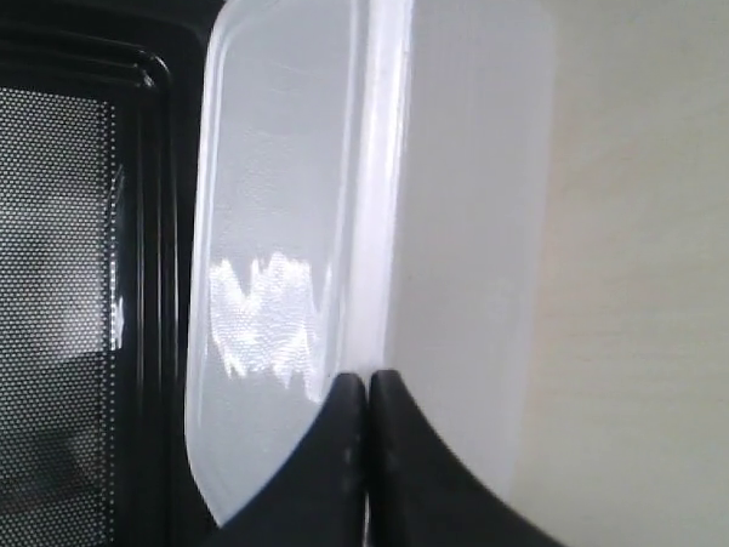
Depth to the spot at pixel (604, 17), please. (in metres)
0.150
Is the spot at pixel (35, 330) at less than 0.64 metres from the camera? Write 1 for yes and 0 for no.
1
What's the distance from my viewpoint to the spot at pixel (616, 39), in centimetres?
14.7
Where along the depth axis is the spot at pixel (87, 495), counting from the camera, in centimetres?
29.5
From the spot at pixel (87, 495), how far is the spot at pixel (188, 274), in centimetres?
11.6
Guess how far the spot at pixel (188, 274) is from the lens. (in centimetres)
31.0
